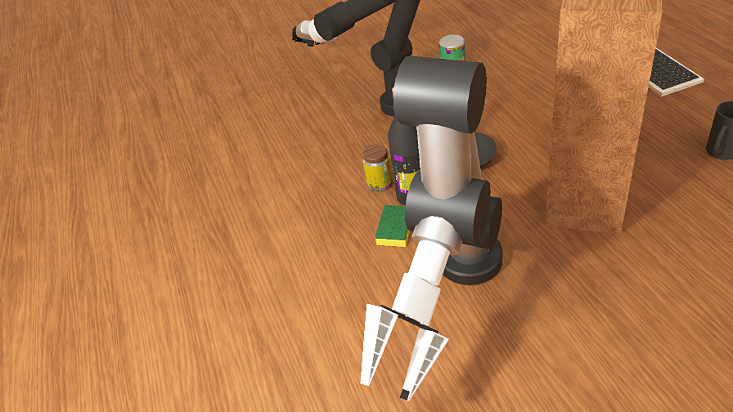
Input: distance camera the jar at <377, 167>
1. 5 feet
2. 22 feet
3. 10 feet
4. 2 feet
Output: 1. 5 feet
Input: Could you estimate how far the sponge at <393, 227> is from the camera?
1. 5 feet
2. 1 foot
3. 3 feet
4. 9 feet
Output: 1. 5 feet
Input: The mug at <721, 132> is how far from the camera?
1. 5 feet
2. 3 feet
Output: 1. 5 feet
Input: Depth check: is the point at <370, 146> in front of the point at <415, 33> from the camera's point of view?
1. No
2. Yes
Output: 2. Yes
Input: Find the distance between the point at <597, 370> and the camera.
1. 2 feet
2. 6 feet
3. 4 feet
Output: 3. 4 feet
Input: Under 2 feet from the camera, the point at <538, 402>?
1. No
2. Yes
Output: 1. No
Input: Depth reading at the point at <715, 134>?
1. 3 feet
2. 5 feet
Output: 2. 5 feet
